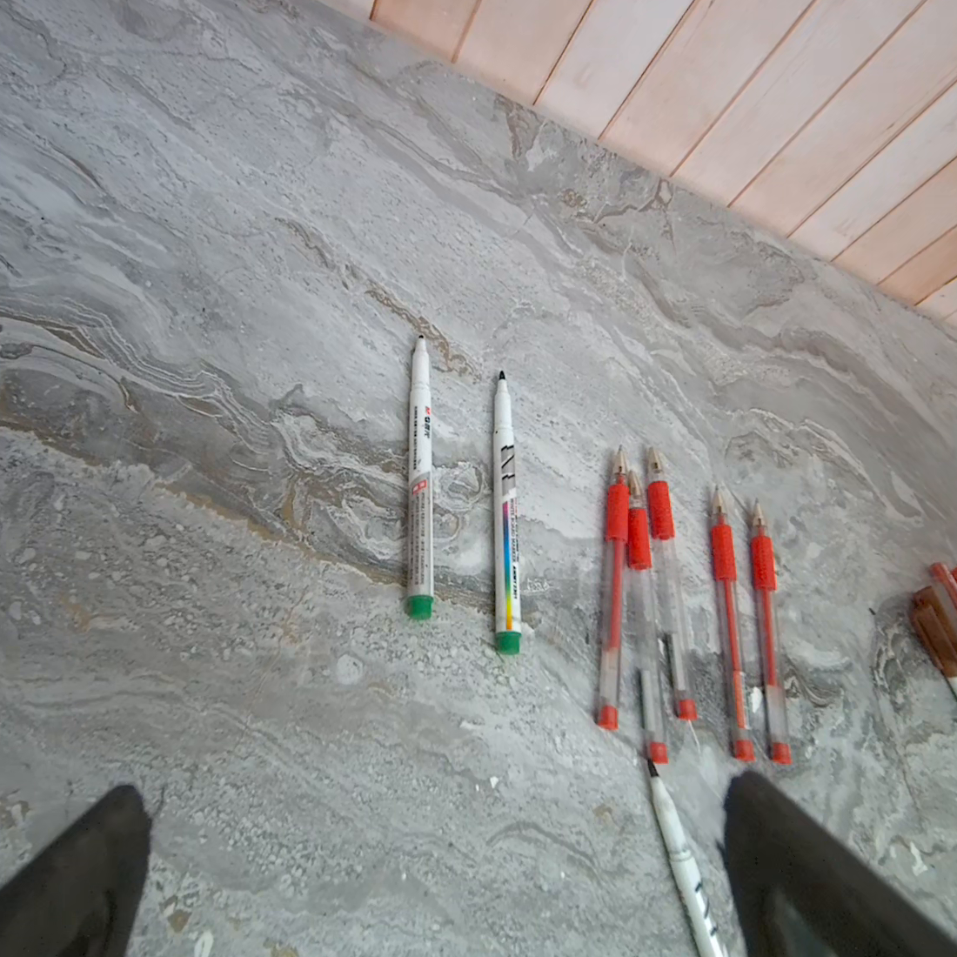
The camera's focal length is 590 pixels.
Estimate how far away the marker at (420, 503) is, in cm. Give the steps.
Real size ≈ 13.0 cm
Edge pixels: (420, 336), (420, 619)
Size in the image = 619 - 336 = 283 px
Depth = focal length · real size / size in the image = 590 · 13.0 / 283 = 27.1 cm
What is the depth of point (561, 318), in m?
0.351
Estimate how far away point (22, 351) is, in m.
0.217
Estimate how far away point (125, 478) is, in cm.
21.5
